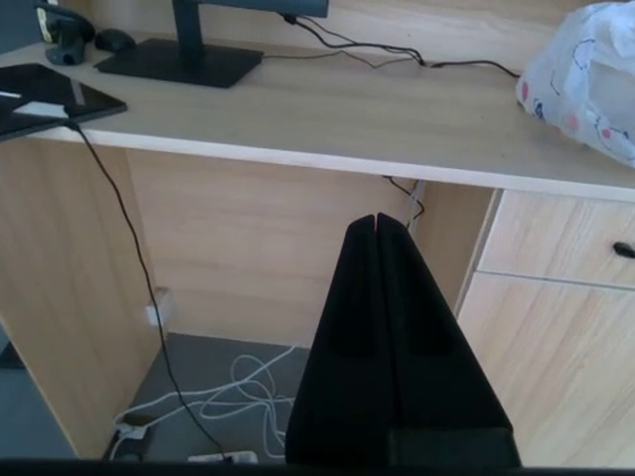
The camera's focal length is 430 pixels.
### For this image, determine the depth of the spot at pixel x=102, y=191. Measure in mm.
About 1037 mm

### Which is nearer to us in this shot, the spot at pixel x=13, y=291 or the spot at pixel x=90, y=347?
The spot at pixel x=13, y=291

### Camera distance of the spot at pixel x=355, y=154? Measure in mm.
About 490 mm

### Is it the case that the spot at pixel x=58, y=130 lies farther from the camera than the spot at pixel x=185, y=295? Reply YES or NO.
NO

